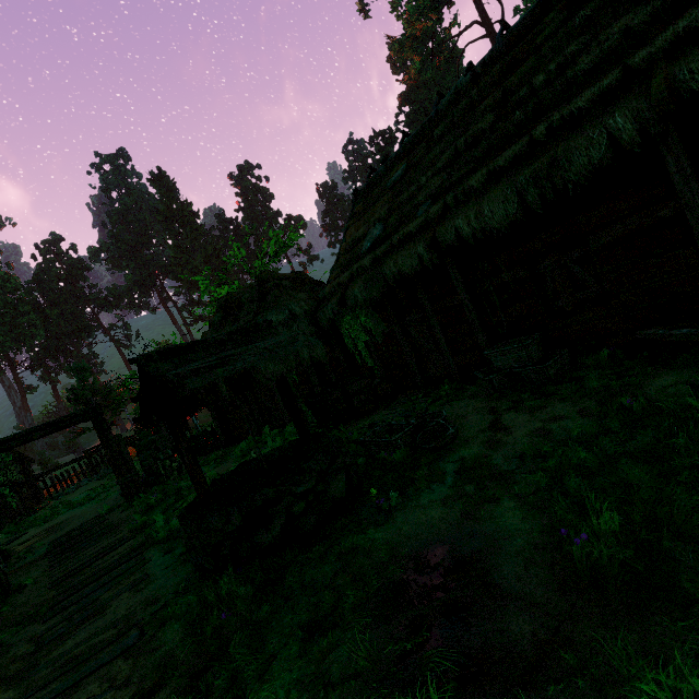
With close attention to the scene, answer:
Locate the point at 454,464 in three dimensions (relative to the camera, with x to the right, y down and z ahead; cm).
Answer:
(144, 157, 477)

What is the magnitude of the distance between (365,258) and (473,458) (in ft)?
24.2

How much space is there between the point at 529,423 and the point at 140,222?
67.3 metres

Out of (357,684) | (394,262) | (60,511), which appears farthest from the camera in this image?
(60,511)

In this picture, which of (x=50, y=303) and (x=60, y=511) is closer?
(x=60, y=511)

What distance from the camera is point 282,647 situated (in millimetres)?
2732

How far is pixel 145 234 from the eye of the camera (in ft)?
180

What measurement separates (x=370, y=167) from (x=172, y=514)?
13.5 meters

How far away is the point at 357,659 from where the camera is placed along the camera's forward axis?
223 cm

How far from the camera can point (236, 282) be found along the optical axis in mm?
26000

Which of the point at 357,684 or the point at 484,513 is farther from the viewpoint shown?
the point at 484,513

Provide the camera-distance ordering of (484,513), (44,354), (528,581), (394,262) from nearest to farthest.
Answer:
(528,581), (484,513), (394,262), (44,354)

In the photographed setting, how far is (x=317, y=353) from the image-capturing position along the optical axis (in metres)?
5.07

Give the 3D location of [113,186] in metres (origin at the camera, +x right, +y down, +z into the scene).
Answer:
(-40.68, -28.09, 60.12)

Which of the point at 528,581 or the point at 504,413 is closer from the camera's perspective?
the point at 528,581

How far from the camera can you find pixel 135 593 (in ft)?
16.7

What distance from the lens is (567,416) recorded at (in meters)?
4.79

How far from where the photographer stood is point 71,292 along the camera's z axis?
4869 cm

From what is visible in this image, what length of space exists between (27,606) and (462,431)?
8.36 m

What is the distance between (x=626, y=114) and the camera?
189 inches

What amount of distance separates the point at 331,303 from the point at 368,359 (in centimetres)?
231

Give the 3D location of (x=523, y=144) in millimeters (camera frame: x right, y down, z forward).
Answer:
(3125, -3674, 6270)

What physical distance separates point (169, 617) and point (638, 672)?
434 centimetres
